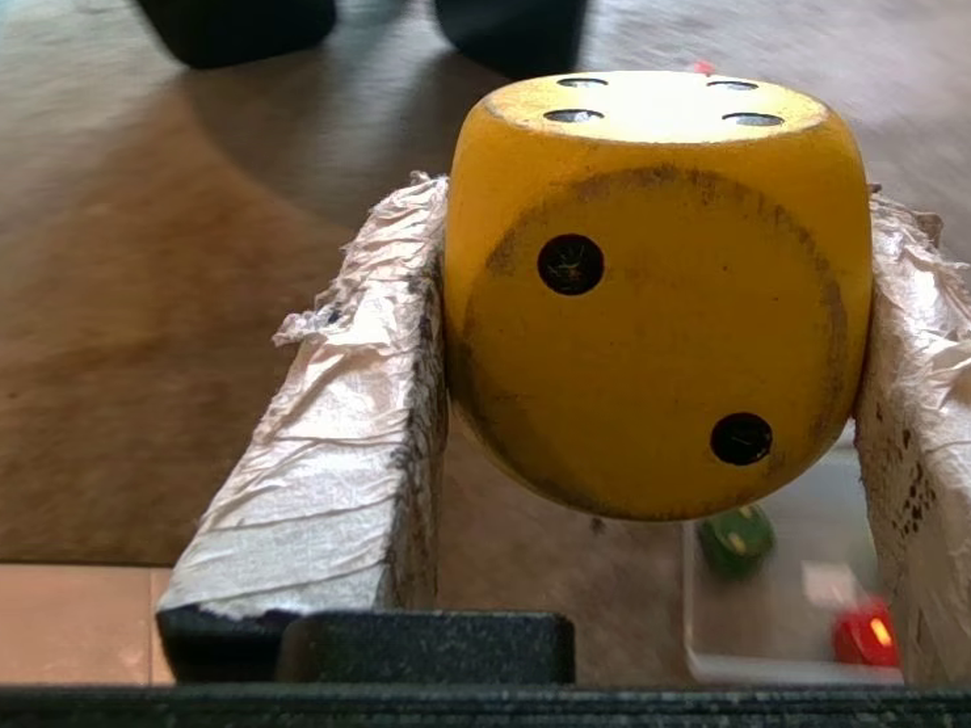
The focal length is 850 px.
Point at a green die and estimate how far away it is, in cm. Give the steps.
Position in the image: (735, 539)
Edge pixels: (703, 556), (773, 530)
Apparent size = √((773 - 703)² + (556 - 530)²) = 75 px
True size ≈ 6.4 cm
Distance = focal length × true size / apparent size = 850 × 6.4 / 75 = 72.5 cm
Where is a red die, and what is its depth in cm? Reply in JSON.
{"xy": [864, 635], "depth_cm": 67.6}
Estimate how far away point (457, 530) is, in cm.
73.2
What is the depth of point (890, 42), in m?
1.21
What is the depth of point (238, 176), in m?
1.03
